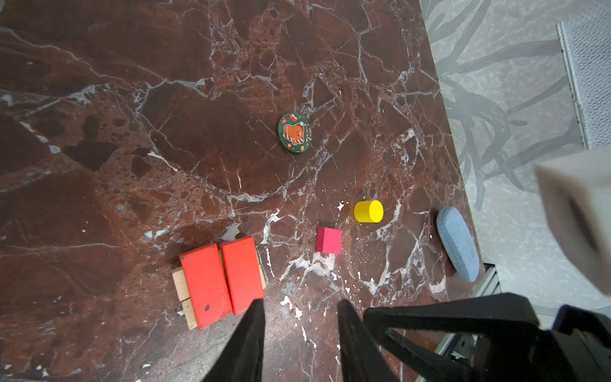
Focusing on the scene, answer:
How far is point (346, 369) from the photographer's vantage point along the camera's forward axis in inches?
3.05

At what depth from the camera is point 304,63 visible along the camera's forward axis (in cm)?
30.4

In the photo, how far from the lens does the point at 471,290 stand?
0.500 metres

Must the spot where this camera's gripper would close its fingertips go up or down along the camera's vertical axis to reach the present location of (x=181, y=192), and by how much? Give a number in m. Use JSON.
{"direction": "up", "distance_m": 0.049}

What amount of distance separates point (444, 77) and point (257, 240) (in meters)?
0.613

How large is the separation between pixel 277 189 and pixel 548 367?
229mm

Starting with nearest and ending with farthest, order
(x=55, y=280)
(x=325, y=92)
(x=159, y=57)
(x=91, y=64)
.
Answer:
(x=55, y=280)
(x=91, y=64)
(x=159, y=57)
(x=325, y=92)

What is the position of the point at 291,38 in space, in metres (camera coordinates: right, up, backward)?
(-0.018, 0.196, -0.295)

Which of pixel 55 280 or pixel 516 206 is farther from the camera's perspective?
pixel 516 206

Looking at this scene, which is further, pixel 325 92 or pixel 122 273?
pixel 325 92

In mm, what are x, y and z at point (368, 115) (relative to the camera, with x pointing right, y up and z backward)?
(110, 119, -367)

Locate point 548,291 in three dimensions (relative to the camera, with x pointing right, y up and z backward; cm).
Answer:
(58.2, -22.4, -51.0)

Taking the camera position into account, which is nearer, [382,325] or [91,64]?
[382,325]

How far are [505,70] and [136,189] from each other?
27.23 inches

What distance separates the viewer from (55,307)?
0.515 feet

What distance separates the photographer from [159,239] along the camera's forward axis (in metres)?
0.195

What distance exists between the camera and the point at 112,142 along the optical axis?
0.183m

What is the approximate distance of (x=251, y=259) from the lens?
0.684 feet

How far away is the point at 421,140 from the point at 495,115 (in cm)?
21.3

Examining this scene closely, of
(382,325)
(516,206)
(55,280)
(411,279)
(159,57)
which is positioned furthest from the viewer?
(516,206)

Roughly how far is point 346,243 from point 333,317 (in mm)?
93

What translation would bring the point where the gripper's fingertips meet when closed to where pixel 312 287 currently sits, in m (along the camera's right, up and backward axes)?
(0.011, -0.065, -0.180)

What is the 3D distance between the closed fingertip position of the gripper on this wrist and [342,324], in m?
0.019

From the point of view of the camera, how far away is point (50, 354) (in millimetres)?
153

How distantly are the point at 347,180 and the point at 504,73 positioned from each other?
0.457m

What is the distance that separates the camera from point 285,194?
0.876ft

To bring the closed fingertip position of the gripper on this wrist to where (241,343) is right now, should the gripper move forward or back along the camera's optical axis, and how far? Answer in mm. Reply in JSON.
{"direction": "back", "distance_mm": 25}
